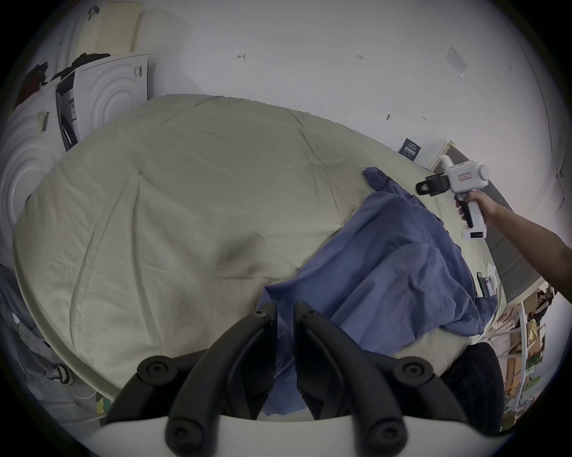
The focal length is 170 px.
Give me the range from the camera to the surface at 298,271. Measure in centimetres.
20 centimetres
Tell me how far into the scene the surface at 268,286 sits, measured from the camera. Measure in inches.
7 inches
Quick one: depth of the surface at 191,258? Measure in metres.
0.17 metres
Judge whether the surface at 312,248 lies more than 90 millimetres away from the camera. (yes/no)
yes
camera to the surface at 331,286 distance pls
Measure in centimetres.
19 centimetres
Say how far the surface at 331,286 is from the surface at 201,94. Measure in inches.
48 inches
